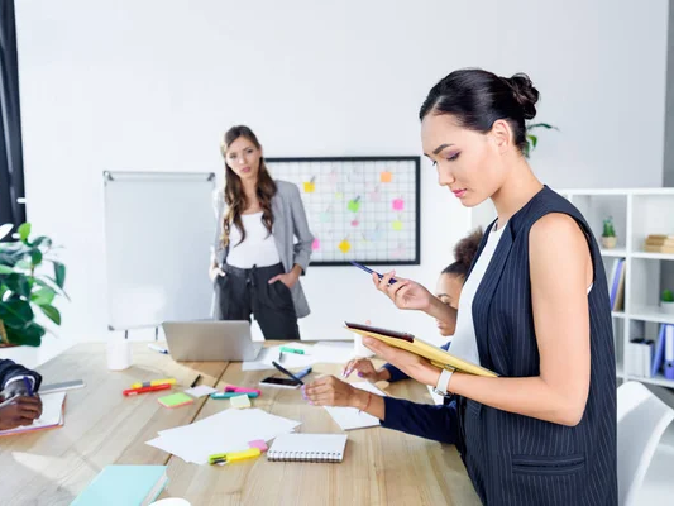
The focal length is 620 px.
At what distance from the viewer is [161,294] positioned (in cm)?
362

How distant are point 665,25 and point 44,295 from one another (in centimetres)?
397

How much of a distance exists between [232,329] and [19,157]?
263cm

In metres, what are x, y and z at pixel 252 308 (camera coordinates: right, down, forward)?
(-0.42, 0.27, 3.04)

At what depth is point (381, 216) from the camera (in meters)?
3.96

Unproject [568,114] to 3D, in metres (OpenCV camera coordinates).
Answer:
(1.47, -0.88, 3.94)

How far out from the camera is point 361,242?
3.97 meters

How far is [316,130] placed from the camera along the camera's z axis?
3911 mm

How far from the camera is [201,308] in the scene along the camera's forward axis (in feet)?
12.2

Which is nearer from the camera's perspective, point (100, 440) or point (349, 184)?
point (100, 440)

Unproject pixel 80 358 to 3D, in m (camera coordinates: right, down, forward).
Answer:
(-0.92, 0.38, 2.21)

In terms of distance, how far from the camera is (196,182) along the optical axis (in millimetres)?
3694

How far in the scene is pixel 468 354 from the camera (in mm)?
1299

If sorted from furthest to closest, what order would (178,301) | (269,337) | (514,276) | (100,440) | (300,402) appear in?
(178,301) → (269,337) → (300,402) → (100,440) → (514,276)

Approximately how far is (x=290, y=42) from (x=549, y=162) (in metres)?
1.82

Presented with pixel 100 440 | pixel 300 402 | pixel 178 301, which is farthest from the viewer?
pixel 178 301

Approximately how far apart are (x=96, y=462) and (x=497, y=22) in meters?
3.53

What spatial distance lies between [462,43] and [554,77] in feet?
2.05

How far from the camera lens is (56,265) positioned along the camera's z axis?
3255 millimetres

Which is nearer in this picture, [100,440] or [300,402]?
[100,440]

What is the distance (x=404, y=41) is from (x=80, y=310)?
8.81 feet

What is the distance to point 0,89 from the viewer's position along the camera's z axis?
3735mm

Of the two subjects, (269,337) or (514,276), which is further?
(269,337)
